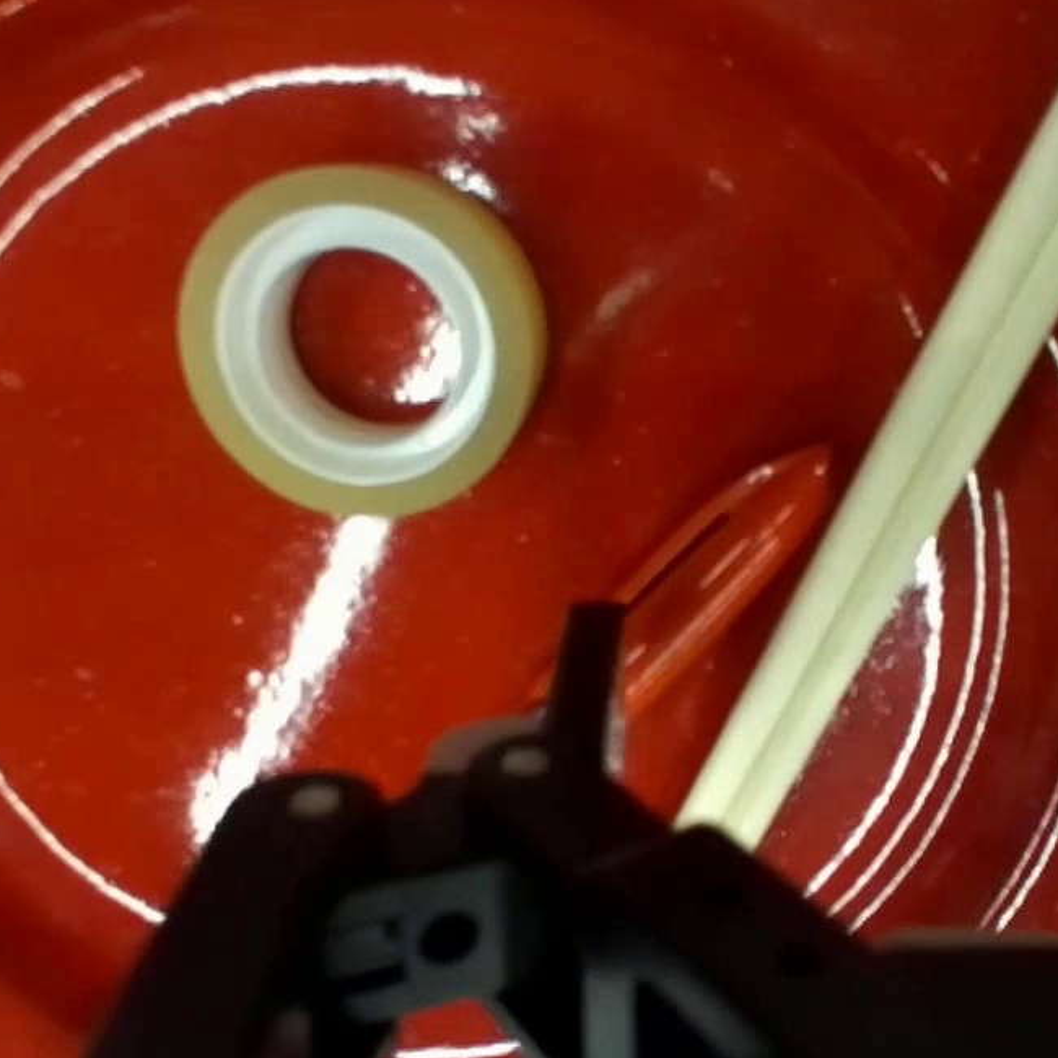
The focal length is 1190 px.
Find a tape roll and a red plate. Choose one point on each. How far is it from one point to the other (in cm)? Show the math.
Tape roll: at (352, 466), depth ≈ 15.8 cm
Red plate: at (20, 629), depth ≈ 17.5 cm
Offset across the image ≈ 5.8 cm
Depth offset = 17.5 - 15.8 = 1.7 cm
Straight-line distance = √(offset across the image² + depth offset²) = √(5.8² + 1.7²) = 6.0 cm
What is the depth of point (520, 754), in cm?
11.6
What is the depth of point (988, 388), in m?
0.148
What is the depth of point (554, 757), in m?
0.118
